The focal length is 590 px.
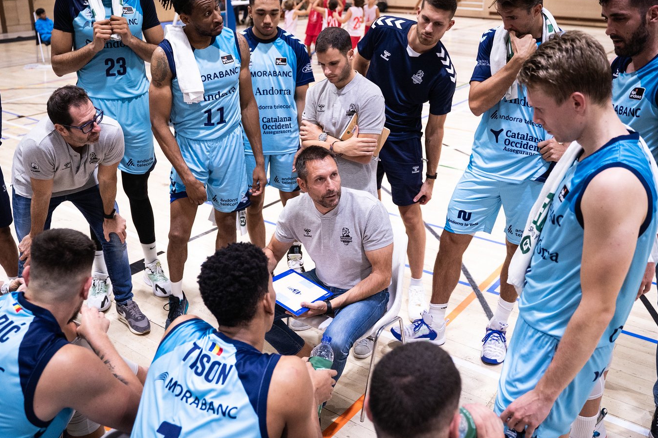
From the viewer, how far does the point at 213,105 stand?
165 inches

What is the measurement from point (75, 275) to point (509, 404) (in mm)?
1712

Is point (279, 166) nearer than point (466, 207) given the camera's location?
No

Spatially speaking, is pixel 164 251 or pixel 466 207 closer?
pixel 466 207

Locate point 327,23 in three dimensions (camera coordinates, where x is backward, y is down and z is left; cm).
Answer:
(-1382, -460, 4)

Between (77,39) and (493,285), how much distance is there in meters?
3.82

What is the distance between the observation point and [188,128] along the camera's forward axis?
4.22 meters

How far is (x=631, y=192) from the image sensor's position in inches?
71.8

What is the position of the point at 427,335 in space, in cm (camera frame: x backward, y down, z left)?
(-414, 81, -68)

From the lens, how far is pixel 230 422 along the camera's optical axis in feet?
6.23

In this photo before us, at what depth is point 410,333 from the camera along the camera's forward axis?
424 cm

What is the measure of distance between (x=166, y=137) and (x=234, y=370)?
2.46m

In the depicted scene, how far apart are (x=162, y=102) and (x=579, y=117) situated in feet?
9.48

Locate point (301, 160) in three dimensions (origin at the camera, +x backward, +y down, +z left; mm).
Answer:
(-3388, -338, 160)

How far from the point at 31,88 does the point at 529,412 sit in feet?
41.1

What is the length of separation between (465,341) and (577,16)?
2121cm

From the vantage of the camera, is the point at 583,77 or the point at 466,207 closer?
the point at 583,77

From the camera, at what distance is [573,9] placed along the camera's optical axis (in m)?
21.9

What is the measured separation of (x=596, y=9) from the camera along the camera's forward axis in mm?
21177

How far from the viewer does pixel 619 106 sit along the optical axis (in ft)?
9.80

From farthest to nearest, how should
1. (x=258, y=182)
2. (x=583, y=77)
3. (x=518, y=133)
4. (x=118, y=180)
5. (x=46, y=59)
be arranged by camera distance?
(x=46, y=59) → (x=118, y=180) → (x=258, y=182) → (x=518, y=133) → (x=583, y=77)

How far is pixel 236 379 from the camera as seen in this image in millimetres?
1941

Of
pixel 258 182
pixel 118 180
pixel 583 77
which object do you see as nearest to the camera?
pixel 583 77
